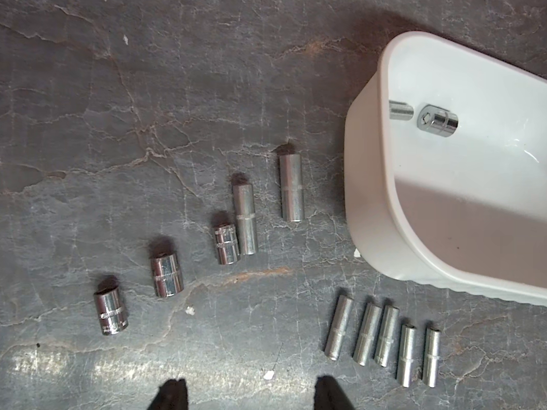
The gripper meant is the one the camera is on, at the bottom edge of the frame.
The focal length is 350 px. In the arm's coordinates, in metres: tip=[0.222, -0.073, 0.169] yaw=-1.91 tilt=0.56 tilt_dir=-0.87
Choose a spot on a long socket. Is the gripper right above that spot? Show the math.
Long socket: at (340, 321)
Spot straight below the gripper: (183, 278)
Offset right in the image ≈ 0.125 m
Offset up in the image ≈ -0.041 m
Image right, in the arm's axes = (cos(yaw), sin(yaw)) = (cos(-1.91), sin(-1.91)) = (-0.333, -0.943)
Image up, in the arm's axes = (-sin(yaw), cos(yaw)) = (0.943, -0.333)
Move = offset right * image right + offset up * image up = 0.125 * (-0.333, -0.943) + (-0.041) * (0.943, -0.333) = (-0.080, -0.104) m
New position = tip + move = (0.222, -0.073) + (-0.080, -0.104) = (0.142, -0.177) m
Length of the move = sqrt((-0.080)^2 + (-0.104)^2) = 0.131 m
Lined up (within 0.02 m)? 0.131 >= 0.02, so no
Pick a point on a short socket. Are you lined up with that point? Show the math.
Short socket: at (168, 282)
Spot straight below the gripper: (183, 278)
Offset right in the image ≈ -0.010 m
Offset up in the image ≈ -0.001 m
Image right, in the arm's axes = (cos(yaw), sin(yaw)) = (cos(-1.91), sin(-1.91)) = (-0.333, -0.943)
Image up, in the arm's axes = (-sin(yaw), cos(yaw)) = (0.943, -0.333)
Move = offset right * image right + offset up * image up = -0.010 * (-0.333, -0.943) + (-0.001) * (0.943, -0.333) = (0.002, 0.010) m
New position = tip + move = (0.222, -0.073) + (0.002, 0.010) = (0.224, -0.063) m
Length of the move = sqrt(0.002^2 + 0.010^2) = 0.010 m
Lined up (within 0.02 m)? 0.010 < 0.02, so yes
